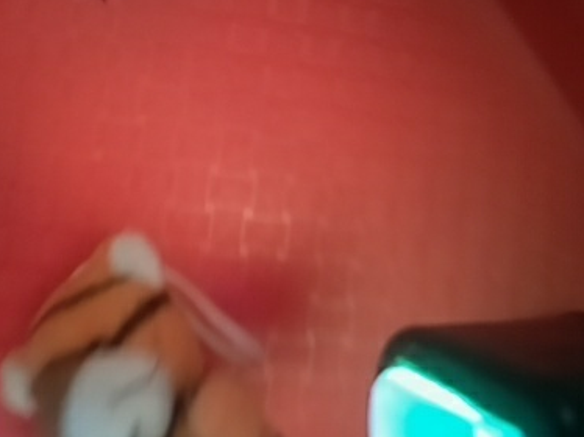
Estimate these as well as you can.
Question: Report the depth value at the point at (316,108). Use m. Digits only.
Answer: 0.113

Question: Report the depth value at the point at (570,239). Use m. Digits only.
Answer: 0.130

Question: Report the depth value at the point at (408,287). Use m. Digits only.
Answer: 0.119

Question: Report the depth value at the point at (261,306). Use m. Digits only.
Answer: 0.109

